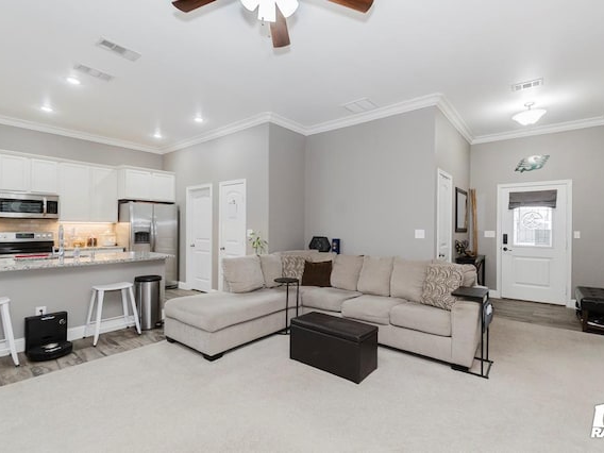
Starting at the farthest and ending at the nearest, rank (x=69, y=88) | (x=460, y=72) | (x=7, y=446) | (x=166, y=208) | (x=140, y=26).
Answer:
(x=166, y=208) > (x=69, y=88) > (x=460, y=72) > (x=140, y=26) > (x=7, y=446)

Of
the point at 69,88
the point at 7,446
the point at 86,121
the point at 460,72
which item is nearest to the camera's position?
the point at 7,446

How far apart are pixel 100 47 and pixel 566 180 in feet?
22.9

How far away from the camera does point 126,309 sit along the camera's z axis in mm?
4127

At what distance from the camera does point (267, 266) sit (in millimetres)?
4415

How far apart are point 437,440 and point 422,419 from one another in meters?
0.22

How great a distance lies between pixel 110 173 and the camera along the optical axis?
6.47m

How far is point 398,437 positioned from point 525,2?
343cm

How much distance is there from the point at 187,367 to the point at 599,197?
6.59 metres

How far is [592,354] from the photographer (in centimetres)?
333

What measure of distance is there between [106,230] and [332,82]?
558 cm

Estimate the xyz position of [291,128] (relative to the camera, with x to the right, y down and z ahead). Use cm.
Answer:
(-17, -172, 554)

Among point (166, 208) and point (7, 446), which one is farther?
point (166, 208)

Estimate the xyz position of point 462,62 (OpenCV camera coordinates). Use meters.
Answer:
(1.76, -1.80, 3.42)

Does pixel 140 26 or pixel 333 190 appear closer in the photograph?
pixel 140 26

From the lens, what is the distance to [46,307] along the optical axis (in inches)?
143

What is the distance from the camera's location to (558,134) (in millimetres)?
5383

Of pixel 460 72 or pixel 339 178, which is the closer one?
pixel 460 72

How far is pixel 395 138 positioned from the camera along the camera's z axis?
470 cm

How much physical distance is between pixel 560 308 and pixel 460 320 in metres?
3.68

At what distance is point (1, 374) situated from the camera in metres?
2.95

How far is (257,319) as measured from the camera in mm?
3725

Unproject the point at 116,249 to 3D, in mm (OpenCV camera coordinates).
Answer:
(-3611, 444, 6287)
